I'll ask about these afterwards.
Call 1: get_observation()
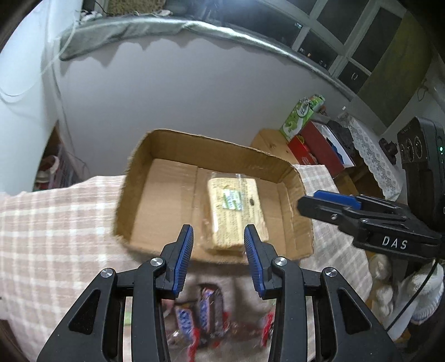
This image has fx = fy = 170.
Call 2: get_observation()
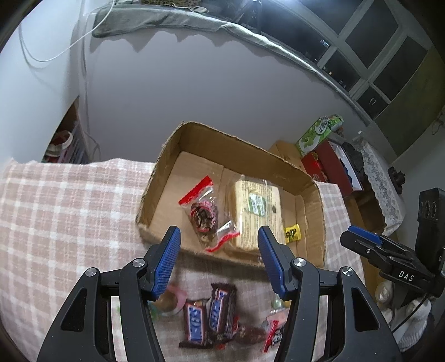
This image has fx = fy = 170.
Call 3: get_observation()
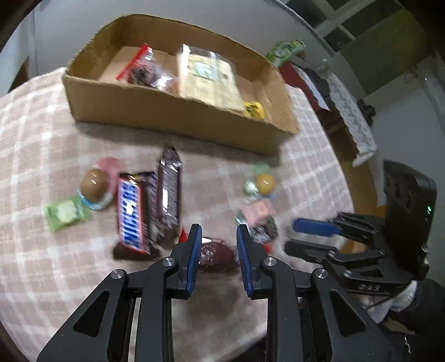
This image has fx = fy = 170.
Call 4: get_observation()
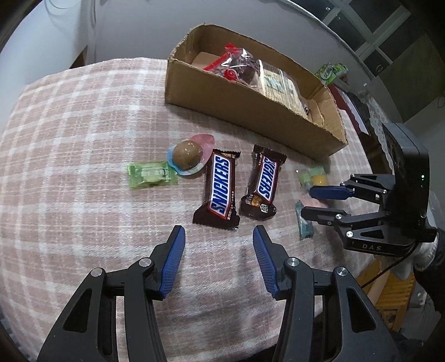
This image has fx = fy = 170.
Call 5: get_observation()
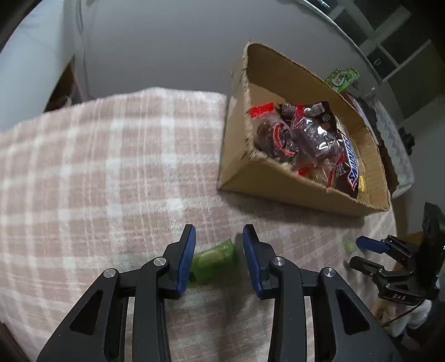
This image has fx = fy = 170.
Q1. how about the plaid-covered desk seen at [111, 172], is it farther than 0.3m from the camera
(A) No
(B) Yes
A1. (A) No

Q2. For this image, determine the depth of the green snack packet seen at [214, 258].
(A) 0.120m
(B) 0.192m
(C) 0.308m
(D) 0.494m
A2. (A) 0.120m

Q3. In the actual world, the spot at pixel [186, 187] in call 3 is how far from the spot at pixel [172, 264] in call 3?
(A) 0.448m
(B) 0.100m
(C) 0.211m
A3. (B) 0.100m

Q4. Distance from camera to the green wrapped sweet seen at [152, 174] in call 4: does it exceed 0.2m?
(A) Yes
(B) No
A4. (B) No

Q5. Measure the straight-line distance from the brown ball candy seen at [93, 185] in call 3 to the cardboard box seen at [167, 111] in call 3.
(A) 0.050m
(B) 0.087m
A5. (B) 0.087m

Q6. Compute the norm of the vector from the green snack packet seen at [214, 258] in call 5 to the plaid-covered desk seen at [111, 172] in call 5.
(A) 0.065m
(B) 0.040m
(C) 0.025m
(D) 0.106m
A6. (D) 0.106m

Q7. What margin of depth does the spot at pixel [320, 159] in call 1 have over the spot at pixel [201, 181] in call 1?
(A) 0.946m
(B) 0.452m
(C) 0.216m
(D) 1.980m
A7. (B) 0.452m

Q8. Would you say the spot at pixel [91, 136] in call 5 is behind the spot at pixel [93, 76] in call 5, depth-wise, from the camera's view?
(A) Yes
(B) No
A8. (B) No

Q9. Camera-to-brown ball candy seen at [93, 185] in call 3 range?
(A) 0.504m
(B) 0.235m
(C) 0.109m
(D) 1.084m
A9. (C) 0.109m

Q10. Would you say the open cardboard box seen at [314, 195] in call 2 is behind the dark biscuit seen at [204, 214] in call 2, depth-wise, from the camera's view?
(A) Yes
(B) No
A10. (A) Yes

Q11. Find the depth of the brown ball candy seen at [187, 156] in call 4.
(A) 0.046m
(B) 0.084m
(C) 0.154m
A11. (C) 0.154m

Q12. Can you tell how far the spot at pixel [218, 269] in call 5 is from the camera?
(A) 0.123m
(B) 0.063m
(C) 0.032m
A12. (A) 0.123m

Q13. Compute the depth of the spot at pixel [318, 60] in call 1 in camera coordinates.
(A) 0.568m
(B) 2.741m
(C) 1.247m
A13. (C) 1.247m

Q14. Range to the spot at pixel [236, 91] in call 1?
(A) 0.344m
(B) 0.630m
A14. (B) 0.630m

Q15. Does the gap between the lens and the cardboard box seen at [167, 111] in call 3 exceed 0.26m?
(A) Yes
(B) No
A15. (B) No

